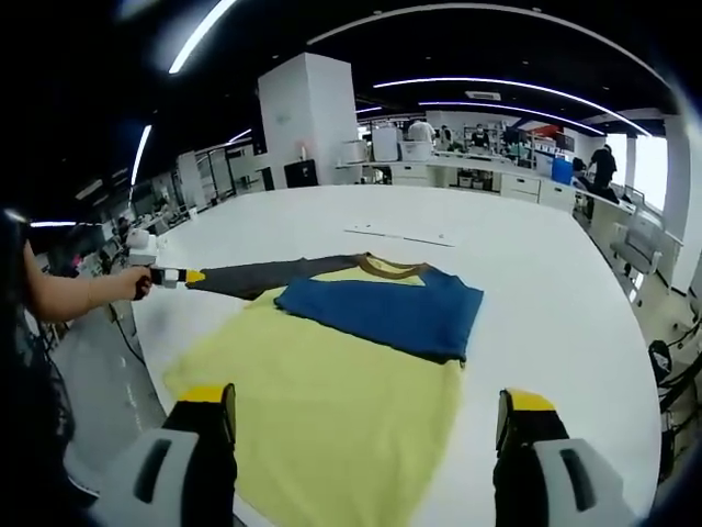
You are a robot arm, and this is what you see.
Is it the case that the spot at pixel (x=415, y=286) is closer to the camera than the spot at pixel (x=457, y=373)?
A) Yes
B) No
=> B
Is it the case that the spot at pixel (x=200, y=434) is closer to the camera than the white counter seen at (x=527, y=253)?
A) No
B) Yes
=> B
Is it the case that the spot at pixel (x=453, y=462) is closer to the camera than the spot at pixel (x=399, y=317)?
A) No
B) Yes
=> B
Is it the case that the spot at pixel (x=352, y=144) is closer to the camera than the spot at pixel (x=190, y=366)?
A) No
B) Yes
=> A
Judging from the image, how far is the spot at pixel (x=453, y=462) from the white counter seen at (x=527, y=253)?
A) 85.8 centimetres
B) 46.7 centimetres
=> B
